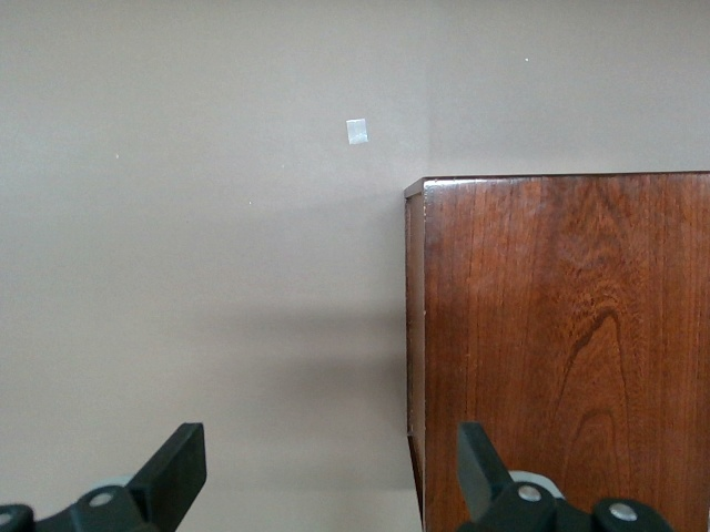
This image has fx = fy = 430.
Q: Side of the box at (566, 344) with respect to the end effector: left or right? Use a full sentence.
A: With the gripper as reference, the box at (566, 344) sits to the right.
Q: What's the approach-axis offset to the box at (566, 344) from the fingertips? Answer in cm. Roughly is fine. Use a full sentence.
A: For the fingertips to be even with the box at (566, 344), the arm must advance 20 centimeters.
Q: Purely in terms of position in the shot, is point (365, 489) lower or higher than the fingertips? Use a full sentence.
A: In the shot, point (365, 489) appears lower than the fingertips.
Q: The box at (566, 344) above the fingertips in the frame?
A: Yes.
